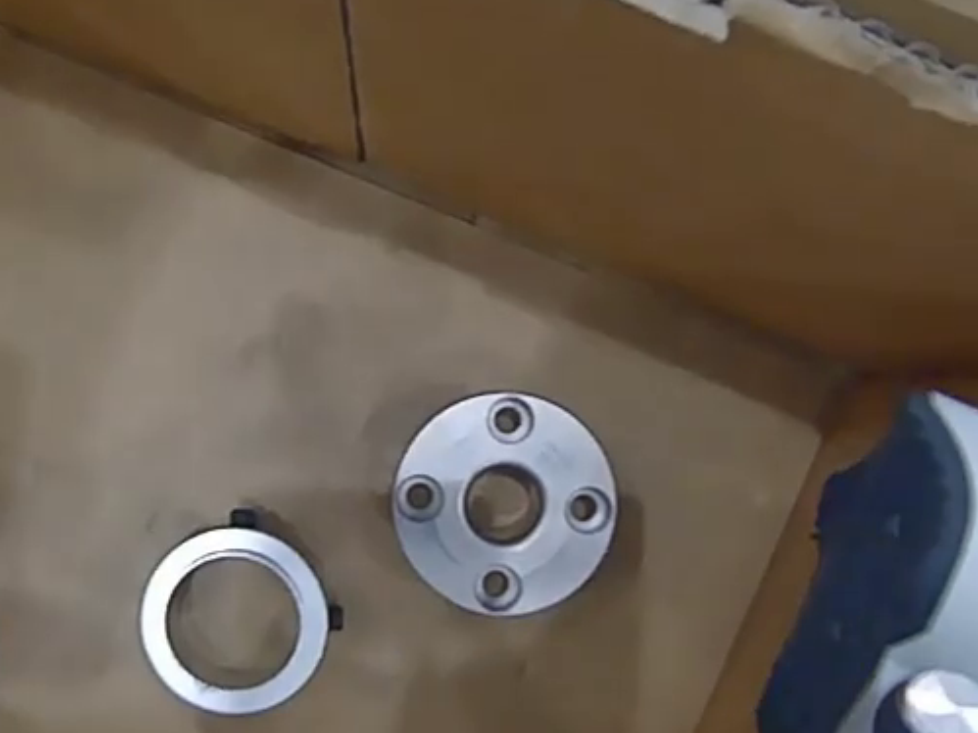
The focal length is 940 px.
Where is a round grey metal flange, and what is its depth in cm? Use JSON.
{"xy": [500, 498], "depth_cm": 24.3}
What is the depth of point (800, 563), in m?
0.24
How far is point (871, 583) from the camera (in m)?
0.09
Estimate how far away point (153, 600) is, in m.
0.24
